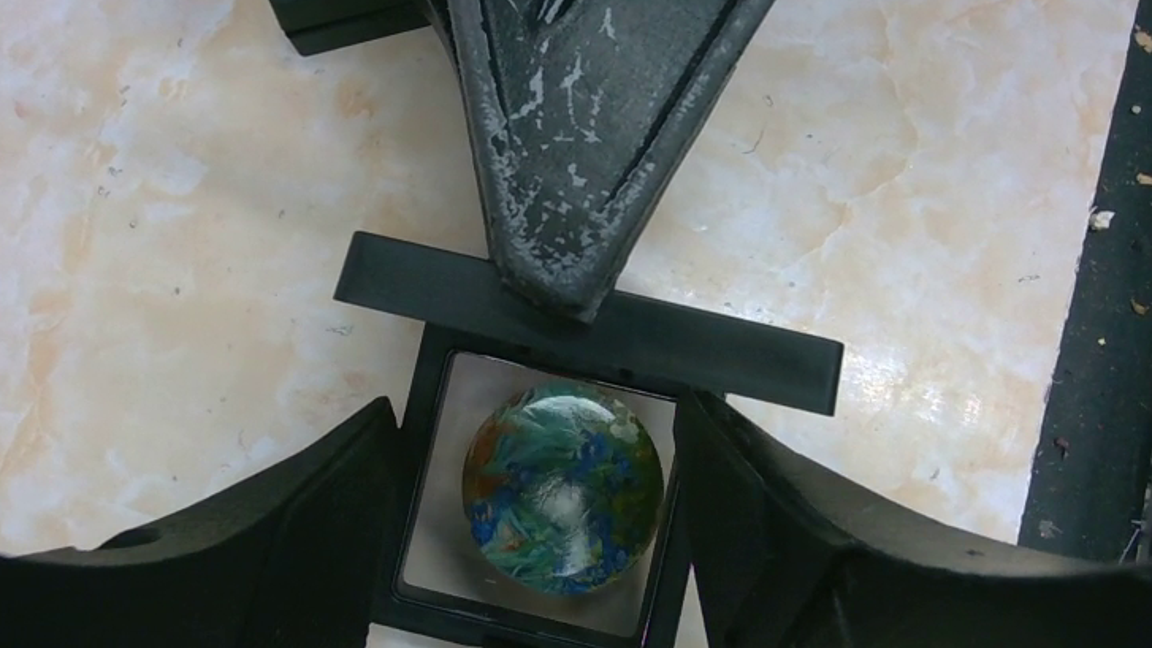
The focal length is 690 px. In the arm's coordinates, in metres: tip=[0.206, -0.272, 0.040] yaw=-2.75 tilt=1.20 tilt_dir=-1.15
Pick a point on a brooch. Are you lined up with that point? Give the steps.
Brooch: at (564, 488)
Where the gripper would land if lowered vertically: (545, 410)
Error right in the image ≈ 0.004 m
Error up in the image ≈ -0.018 m
Image right, in the arm's axes = (cos(yaw), sin(yaw)) = (cos(-2.75), sin(-2.75)) = (-0.924, -0.382)
Image up, in the arm's axes = (-sin(yaw), cos(yaw)) = (0.382, -0.924)
Move = error right × image right + error up × image up = 0.004 × (-0.924, -0.382) + (-0.018) × (0.382, -0.924) = (-0.011, 0.015) m
Goal = tip + move = (0.206, -0.272) + (-0.011, 0.015) = (0.195, -0.257) m
Distance to move = √((-0.011)² + 0.015²) = 0.019 m
Lined up (within 0.02 m)? 0.019 < 0.02, so yes
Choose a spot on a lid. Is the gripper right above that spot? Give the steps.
Lid: at (720, 357)
Where the gripper would land if lowered vertically: (545, 410)
Error right in the image ≈ 0.027 m
Error up in the image ≈ -0.005 m, ignoring height (the point only appears above the landing spot because of the viewpoint)
Image right, in the arm's axes = (cos(yaw), sin(yaw)) = (cos(-2.75), sin(-2.75)) = (-0.924, -0.382)
Image up, in the arm's axes = (-sin(yaw), cos(yaw)) = (0.382, -0.924)
Move = error right × image right + error up × image up = 0.027 × (-0.924, -0.382) + (-0.005) × (0.382, -0.924) = (-0.027, -0.006) m
Goal = tip + move = (0.206, -0.272) + (-0.027, -0.006) = (0.179, -0.278) m
Distance to move = √((-0.027)² + (-0.006)²) = 0.028 m
Lined up (within 0.02 m)? 0.028 ≥ 0.02, so no
